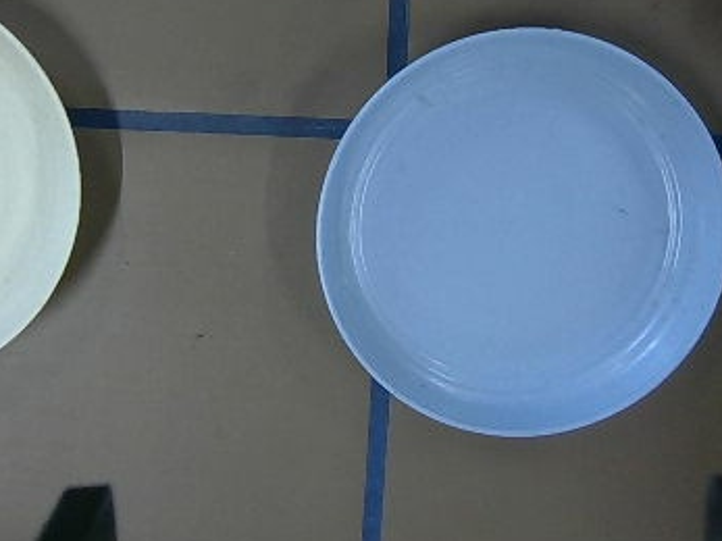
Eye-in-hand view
Is it a move to the right to line the TCP up with the blue plate near x=525, y=236? Return a boolean. -> true
Compute the distance along the gripper's forward axis from the finger tips to the blue plate near x=525, y=236. -> about 32.9 centimeters
